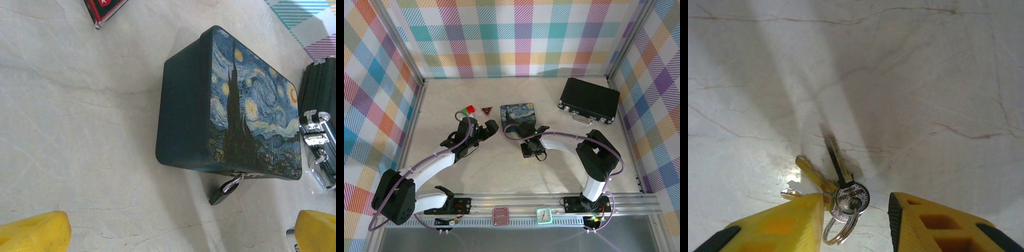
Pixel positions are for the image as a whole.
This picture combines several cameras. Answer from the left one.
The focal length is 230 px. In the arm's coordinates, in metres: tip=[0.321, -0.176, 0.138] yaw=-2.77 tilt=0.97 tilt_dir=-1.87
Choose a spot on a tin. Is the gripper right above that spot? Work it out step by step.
Tin: pixel (252, 115)
Going straight down, the gripper lands at: (80, 210)
Gap right in the picture ~ 0.128 m
Gap up in the picture ~ 0.088 m
Picture right, in the arm's axes = (cos(yaw), sin(yaw)) = (cos(-2.77), sin(-2.77)) = (-0.932, -0.363)
Picture up, in the arm's axes = (-sin(yaw), cos(yaw)) = (0.363, -0.932)
Move = gap right * picture right + gap up * picture up = 0.128 * (-0.932, -0.363) + 0.088 * (0.363, -0.932) = (-0.087, -0.128) m
Goal = tip + move = (0.321, -0.176) + (-0.087, -0.128) = (0.234, -0.304) m
Length of the move = sqrt((-0.087)**2 + (-0.128)**2) = 0.155 m
Lined up (within 0.02 m)? 0.155 >= 0.02, so no
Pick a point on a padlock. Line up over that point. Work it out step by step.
Padlock: pixel (225, 192)
Going straight down, the gripper lands at: (80, 210)
Gap right in the picture ~ 0.144 m
Gap up in the picture ~ 0.015 m
Picture right, in the arm's axes = (cos(yaw), sin(yaw)) = (cos(-2.77), sin(-2.77)) = (-0.932, -0.363)
Picture up, in the arm's axes = (-sin(yaw), cos(yaw)) = (0.363, -0.932)
Move = gap right * picture right + gap up * picture up = 0.144 * (-0.932, -0.363) + 0.015 * (0.363, -0.932) = (-0.129, -0.066) m
Goal = tip + move = (0.321, -0.176) + (-0.129, -0.066) = (0.192, -0.242) m
Length of the move = sqrt((-0.129)**2 + (-0.066)**2) = 0.145 m
Lined up to begin with (within 0.02 m)? 0.145 >= 0.02, so no
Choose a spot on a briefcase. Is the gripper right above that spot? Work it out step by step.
Briefcase: pixel (332, 120)
Going straight down, the gripper lands at: (80, 210)
Gap right in the picture ~ 0.415 m
Gap up in the picture ~ 0.144 m
Picture right, in the arm's axes = (cos(yaw), sin(yaw)) = (cos(-2.77), sin(-2.77)) = (-0.932, -0.363)
Picture up, in the arm's axes = (-sin(yaw), cos(yaw)) = (0.363, -0.932)
Move = gap right * picture right + gap up * picture up = 0.415 * (-0.932, -0.363) + 0.144 * (0.363, -0.932) = (-0.335, -0.285) m
Goal = tip + move = (0.321, -0.176) + (-0.335, -0.285) = (-0.014, -0.461) m
Length of the move = sqrt((-0.335)**2 + (-0.285)**2) = 0.440 m
Lined up (within 0.02 m)? 0.440 >= 0.02, so no
